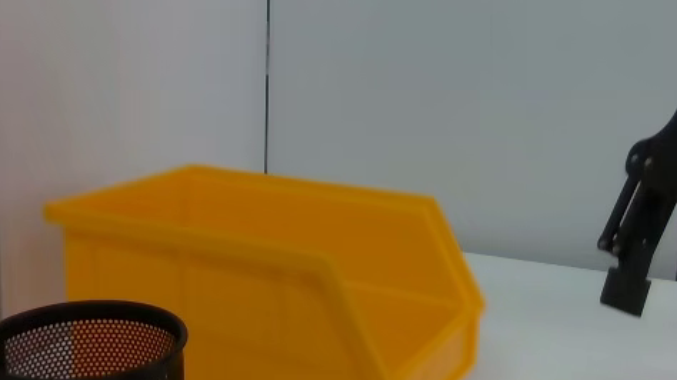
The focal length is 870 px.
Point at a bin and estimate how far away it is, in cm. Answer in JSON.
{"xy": [327, 300], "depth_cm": 40.8}
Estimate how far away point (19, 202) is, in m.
0.564
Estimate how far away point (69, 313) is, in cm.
38.4
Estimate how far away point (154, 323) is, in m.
0.378
